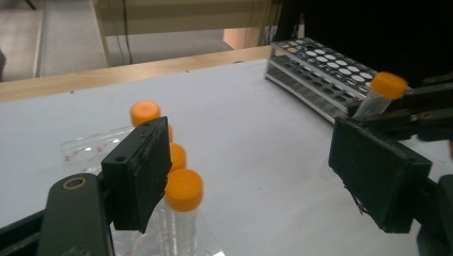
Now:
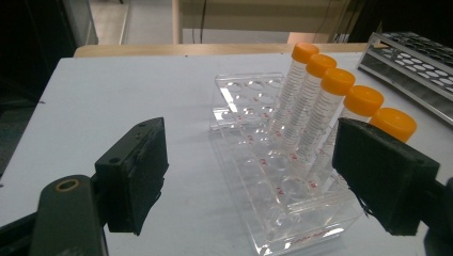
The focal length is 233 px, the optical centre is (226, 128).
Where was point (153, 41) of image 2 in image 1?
[78, 51]
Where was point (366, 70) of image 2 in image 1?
[272, 80]
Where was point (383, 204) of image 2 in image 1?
on the gripper
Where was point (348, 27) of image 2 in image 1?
[276, 18]
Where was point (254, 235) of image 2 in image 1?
out of view
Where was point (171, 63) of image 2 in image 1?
[50, 106]
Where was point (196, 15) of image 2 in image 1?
[117, 21]
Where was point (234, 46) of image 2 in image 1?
[138, 67]
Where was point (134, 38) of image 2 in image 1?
[54, 50]
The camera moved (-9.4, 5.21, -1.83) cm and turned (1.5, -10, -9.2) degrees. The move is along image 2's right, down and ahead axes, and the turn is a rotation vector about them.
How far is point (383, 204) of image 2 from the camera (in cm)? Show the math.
Match in image 1: it moves with the camera, so can't triangulate
Depth by eye ≈ 7.5 cm
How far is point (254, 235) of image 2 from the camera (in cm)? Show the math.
Match in image 1: out of view, so can't triangulate
Depth by eye ≈ 19.1 cm
